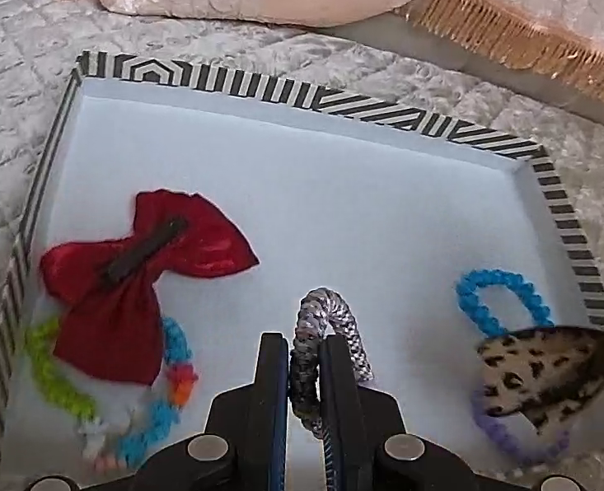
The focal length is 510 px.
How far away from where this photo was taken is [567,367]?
0.187 m

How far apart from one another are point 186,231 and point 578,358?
0.186 m

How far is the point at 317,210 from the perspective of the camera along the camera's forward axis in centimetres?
29.1

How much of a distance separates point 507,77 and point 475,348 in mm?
301

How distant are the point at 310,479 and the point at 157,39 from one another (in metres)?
0.307

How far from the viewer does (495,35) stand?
0.390 m

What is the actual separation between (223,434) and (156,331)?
13.3cm

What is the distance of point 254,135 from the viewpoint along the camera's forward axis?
12.08 inches

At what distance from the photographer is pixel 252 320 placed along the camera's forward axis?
0.794ft

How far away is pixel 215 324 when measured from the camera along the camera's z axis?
23.5 cm

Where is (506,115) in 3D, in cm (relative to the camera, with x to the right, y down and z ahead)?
(18.8, -11.8, 43.0)

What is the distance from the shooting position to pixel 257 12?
0.362m

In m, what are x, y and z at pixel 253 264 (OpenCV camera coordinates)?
(-0.024, 0.010, 0.253)

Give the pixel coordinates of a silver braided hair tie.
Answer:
[325,331]

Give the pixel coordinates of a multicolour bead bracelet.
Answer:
(141, 426)

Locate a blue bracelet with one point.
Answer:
[494,298]

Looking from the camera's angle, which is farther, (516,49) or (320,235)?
(516,49)

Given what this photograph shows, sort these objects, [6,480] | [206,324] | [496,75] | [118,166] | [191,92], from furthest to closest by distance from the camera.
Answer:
[496,75] → [191,92] → [118,166] → [206,324] → [6,480]

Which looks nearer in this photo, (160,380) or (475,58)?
(160,380)

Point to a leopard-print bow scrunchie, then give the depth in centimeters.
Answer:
[601, 352], 17.7 centimeters

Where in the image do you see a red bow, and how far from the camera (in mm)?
(141, 286), 216 mm

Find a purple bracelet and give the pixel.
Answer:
[505, 439]

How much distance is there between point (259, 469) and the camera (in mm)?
77
